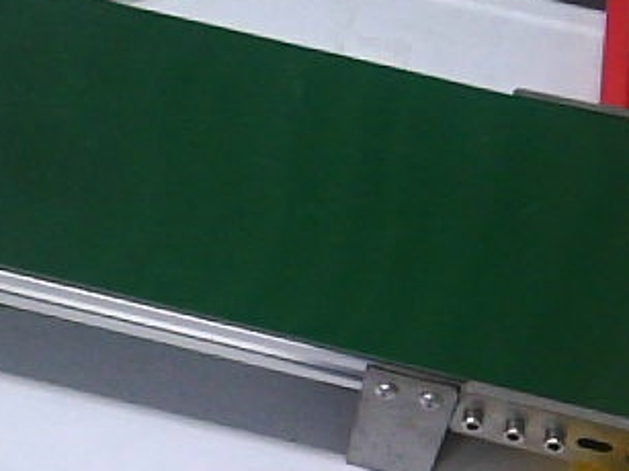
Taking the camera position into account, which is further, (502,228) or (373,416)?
(502,228)

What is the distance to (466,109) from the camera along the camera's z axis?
424 mm

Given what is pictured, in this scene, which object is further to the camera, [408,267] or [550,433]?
[408,267]

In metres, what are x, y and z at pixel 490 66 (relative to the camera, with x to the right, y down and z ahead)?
(0.096, -0.091, 0.556)

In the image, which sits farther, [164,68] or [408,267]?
[164,68]

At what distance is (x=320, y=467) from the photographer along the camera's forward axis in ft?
1.282

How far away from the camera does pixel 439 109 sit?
422mm

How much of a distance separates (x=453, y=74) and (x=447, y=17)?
5.0cm

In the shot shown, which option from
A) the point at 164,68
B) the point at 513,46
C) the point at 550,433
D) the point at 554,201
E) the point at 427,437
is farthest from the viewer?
the point at 513,46

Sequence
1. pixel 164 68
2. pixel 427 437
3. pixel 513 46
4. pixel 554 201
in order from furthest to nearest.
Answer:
pixel 513 46 > pixel 164 68 > pixel 554 201 > pixel 427 437

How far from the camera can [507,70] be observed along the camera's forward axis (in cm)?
55.5

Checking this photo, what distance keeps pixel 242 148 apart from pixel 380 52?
18.1 cm

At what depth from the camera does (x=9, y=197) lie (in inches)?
14.71

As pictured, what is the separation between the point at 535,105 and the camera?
0.429m

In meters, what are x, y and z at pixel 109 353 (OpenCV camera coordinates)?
(-0.085, 0.049, 0.416)

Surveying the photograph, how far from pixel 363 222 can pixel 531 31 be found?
0.812 feet

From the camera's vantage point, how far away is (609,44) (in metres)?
0.525

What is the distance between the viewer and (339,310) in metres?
0.354

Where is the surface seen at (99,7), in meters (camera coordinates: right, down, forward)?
(-0.092, -0.098, 0.445)

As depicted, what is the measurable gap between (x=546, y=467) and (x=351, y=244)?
0.122 metres

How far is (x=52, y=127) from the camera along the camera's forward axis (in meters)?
0.397

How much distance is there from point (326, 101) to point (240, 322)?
4.58 inches

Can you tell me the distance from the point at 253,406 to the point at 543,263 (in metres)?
0.129
